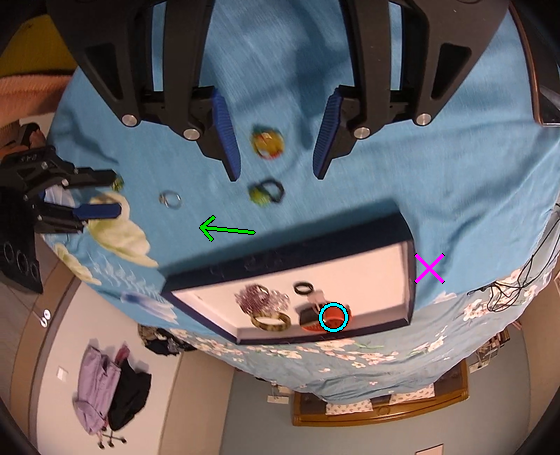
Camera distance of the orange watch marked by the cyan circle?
250 mm
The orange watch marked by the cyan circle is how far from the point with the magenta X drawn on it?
133 mm
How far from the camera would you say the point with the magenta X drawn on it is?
197 mm
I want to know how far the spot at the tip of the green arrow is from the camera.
200 mm
